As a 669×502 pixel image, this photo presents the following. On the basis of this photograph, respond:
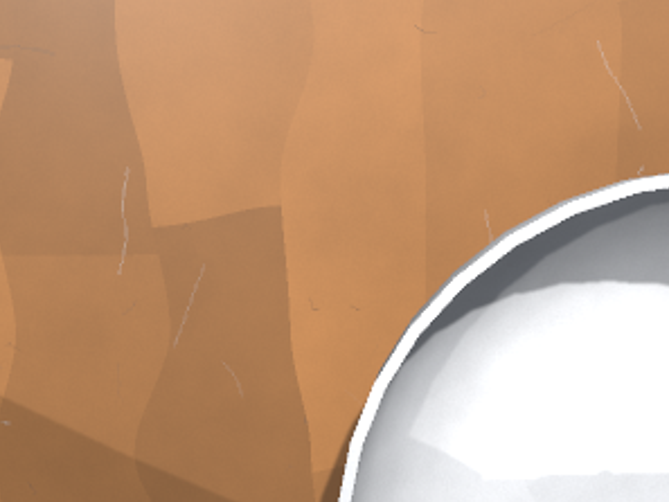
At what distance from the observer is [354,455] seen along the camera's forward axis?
0.220 m

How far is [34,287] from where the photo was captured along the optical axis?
10.98 inches

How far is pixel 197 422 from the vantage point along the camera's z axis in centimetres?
28.7

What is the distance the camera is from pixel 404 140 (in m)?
0.265

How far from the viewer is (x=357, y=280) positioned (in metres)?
0.275

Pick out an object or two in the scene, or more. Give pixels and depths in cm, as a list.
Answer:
- bowl (647, 399): 27.3 cm

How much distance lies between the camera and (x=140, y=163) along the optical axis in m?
0.270
